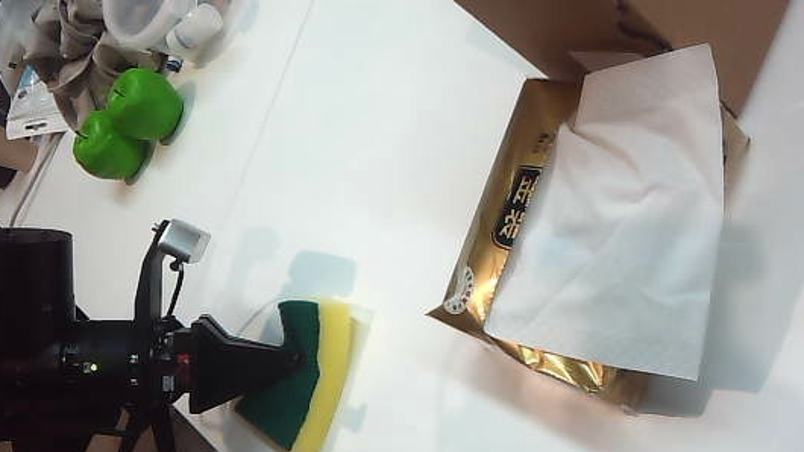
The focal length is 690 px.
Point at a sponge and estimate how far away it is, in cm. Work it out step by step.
Pixel: (293, 411)
Edge pixels: (273, 441), (328, 301)
Size in pixels = √((328 − 273)² + (441 − 301)²) = 150 px
Physical size ≈ 10.8 cm
Depth = focal length × physical size / size in pixels = 690 × 10.8 / 150 = 49.7 cm
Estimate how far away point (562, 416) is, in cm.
34.3
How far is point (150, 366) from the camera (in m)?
0.44
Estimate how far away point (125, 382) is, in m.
0.44
